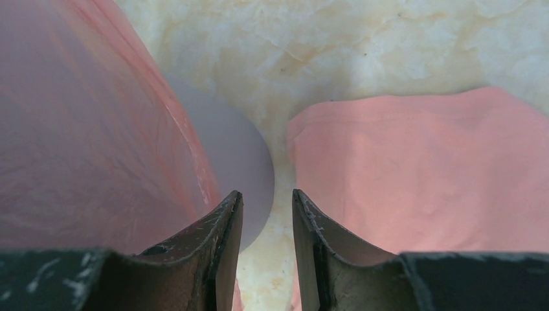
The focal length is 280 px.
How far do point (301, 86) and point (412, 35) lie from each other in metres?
0.115

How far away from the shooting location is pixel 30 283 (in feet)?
0.100

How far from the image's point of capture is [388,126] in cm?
24.4

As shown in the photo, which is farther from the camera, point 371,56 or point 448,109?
point 371,56

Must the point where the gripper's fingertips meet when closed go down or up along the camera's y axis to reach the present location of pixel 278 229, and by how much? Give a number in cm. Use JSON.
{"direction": "down", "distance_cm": 5.7}

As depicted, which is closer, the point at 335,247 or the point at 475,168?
the point at 335,247

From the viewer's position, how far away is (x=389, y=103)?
24.8 centimetres

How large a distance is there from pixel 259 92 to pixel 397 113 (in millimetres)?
149

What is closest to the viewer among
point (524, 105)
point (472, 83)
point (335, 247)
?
point (335, 247)

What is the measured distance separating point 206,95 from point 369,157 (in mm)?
212

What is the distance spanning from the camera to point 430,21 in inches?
10.03

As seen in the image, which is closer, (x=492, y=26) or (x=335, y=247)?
(x=335, y=247)

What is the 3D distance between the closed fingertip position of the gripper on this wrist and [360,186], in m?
0.127

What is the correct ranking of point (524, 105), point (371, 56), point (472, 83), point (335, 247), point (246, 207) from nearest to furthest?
point (335, 247), point (524, 105), point (472, 83), point (371, 56), point (246, 207)

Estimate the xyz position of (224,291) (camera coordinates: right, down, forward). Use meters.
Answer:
(-0.017, 0.045, 0.093)

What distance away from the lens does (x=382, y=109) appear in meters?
0.249

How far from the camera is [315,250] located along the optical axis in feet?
0.259

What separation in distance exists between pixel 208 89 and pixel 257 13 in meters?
0.108

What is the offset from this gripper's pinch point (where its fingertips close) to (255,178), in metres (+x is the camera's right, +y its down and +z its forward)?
(-0.017, 0.003, 0.160)

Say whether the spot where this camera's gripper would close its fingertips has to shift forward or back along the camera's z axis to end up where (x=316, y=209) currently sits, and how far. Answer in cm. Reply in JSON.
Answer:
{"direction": "back", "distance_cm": 3.3}

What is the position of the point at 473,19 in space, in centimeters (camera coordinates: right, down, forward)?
(17.4, -12.1, 24.2)

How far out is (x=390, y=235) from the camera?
24.1cm

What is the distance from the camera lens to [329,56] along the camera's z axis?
29.0cm

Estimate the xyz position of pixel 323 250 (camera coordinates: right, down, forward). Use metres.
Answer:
(0.013, 0.025, 0.076)

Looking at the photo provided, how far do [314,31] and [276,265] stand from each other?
254mm

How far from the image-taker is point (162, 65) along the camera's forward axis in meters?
0.381

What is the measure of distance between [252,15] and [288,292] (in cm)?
31.5
